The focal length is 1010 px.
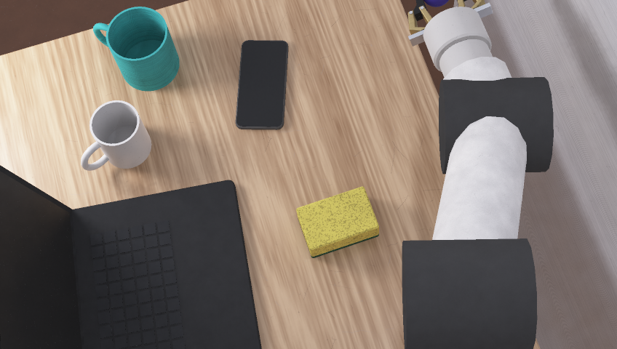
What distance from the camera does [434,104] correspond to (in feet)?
4.791

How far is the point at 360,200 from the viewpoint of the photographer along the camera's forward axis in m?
1.369

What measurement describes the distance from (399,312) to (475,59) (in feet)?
1.219

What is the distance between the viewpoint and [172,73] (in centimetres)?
149.1

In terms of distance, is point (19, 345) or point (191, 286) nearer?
point (19, 345)

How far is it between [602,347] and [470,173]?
2.143 feet

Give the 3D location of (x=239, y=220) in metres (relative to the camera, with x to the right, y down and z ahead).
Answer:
(-0.096, 0.064, 1.399)

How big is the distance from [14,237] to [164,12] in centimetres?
47.0

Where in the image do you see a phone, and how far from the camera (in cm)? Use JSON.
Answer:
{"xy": [262, 85], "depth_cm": 148.1}

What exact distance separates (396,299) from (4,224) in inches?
20.38

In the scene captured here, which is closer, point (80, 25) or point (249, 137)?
point (249, 137)

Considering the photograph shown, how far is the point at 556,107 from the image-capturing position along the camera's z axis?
4.707ft

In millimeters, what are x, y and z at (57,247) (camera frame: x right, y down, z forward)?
(-336, 98, 1346)

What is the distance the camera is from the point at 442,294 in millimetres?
916

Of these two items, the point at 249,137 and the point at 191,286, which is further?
the point at 249,137

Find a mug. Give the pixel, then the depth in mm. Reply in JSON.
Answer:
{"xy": [140, 41], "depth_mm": 1526}

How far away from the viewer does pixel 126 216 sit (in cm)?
141.1

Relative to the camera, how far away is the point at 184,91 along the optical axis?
1.495 metres

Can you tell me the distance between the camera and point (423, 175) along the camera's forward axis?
141.9cm
